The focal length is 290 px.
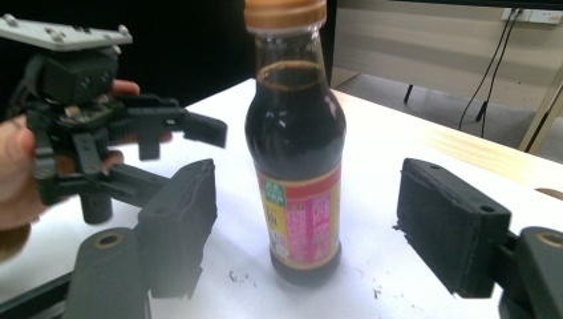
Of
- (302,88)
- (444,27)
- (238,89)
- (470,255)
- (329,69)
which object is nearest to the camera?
(470,255)

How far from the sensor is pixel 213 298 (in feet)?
0.851

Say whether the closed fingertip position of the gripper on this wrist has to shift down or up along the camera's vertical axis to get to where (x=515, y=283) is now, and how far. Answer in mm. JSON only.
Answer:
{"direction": "down", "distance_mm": 21}

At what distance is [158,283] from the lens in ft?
0.231

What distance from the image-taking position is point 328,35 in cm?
143.7

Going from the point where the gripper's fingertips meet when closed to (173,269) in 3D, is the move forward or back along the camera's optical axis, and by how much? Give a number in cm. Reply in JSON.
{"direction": "back", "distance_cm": 4.3}

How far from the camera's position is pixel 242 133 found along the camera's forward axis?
1.575ft

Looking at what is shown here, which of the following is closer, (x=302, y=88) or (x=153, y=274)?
(x=153, y=274)

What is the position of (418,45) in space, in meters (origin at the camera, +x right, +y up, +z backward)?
(0.669, 0.550, -1.393)

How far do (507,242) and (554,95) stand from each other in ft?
5.061

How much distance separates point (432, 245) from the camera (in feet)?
0.273

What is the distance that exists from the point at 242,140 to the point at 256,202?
144mm

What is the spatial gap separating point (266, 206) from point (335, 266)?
3.73 inches

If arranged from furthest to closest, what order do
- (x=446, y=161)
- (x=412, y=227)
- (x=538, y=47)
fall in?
1. (x=538, y=47)
2. (x=446, y=161)
3. (x=412, y=227)

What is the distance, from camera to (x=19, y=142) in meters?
0.194

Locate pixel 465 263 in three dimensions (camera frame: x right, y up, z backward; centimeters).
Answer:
(4.6, -2.6, -7.1)

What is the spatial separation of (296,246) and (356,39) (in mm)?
1604

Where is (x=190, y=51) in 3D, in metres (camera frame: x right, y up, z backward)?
(-0.295, 0.351, -0.937)

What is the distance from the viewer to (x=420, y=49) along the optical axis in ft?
4.592

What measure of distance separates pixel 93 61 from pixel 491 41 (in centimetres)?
148.1

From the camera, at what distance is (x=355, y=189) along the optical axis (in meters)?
0.354

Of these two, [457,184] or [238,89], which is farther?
[238,89]

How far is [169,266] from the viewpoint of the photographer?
0.227 feet

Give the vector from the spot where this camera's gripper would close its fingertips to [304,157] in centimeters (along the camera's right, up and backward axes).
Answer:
(0.5, 0.7, -5.5)

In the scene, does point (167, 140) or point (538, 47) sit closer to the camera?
point (167, 140)

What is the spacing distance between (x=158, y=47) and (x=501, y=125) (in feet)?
5.739

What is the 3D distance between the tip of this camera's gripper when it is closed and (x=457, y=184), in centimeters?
5.2
